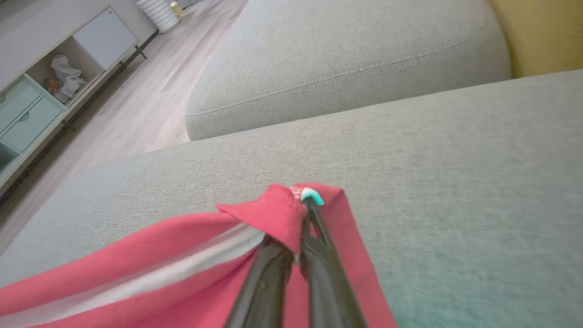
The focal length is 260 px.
- camera range to the spot at <366, 22>: 0.401 meters
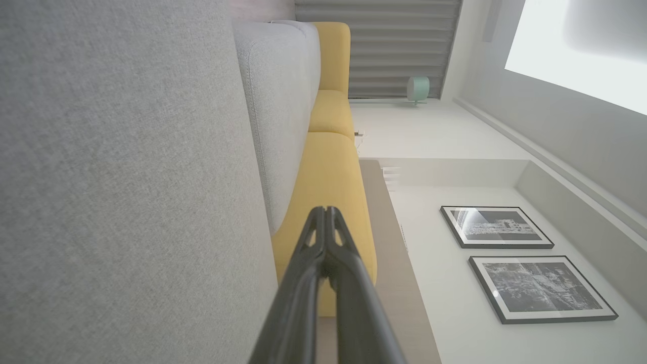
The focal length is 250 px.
- camera range to the spot at <388, 44>: 3.314 meters
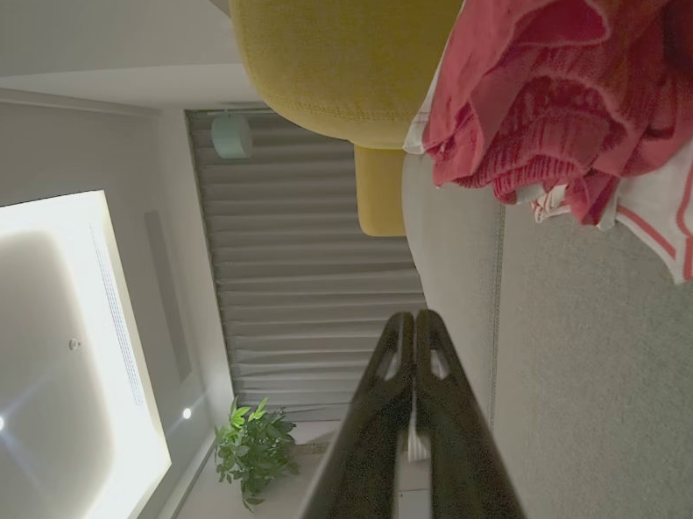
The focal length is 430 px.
- camera range to the spot at <96, 23>: 1.851 meters
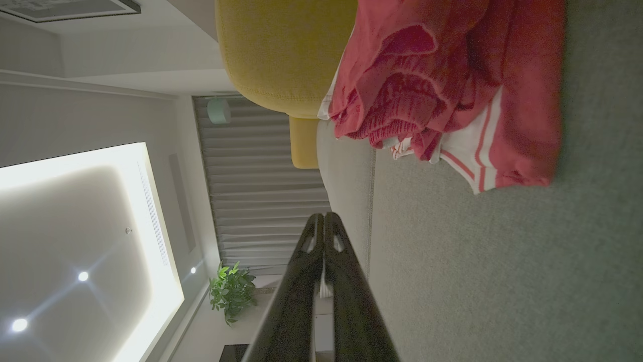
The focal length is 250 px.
- camera range to the spot at <137, 93>: 2.695 meters
